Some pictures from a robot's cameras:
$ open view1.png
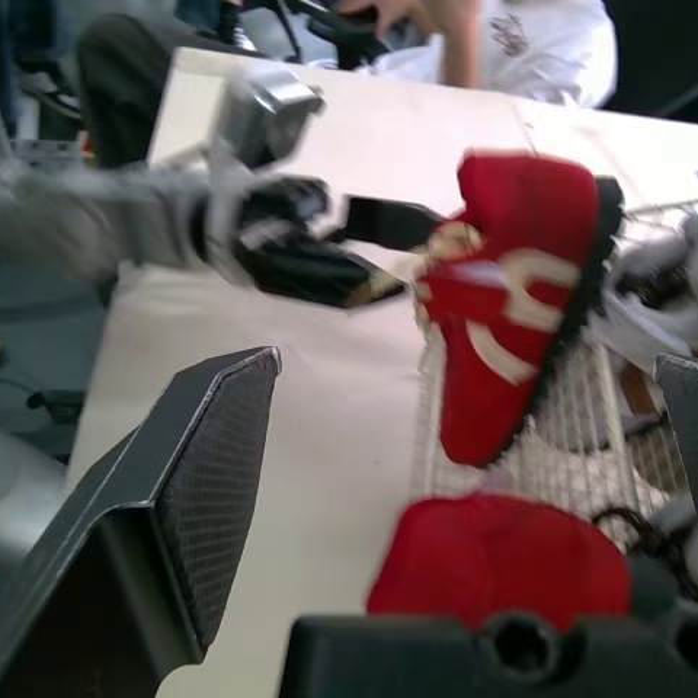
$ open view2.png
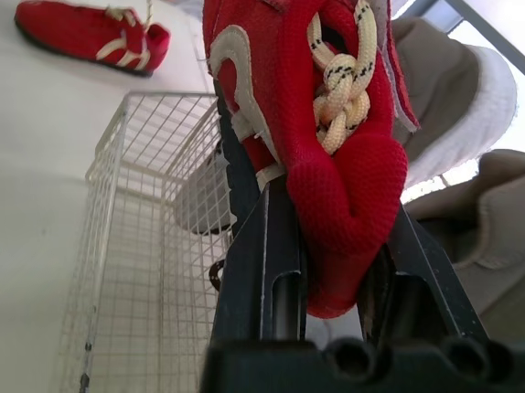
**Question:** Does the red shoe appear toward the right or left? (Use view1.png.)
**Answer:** right

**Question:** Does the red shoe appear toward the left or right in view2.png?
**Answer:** left

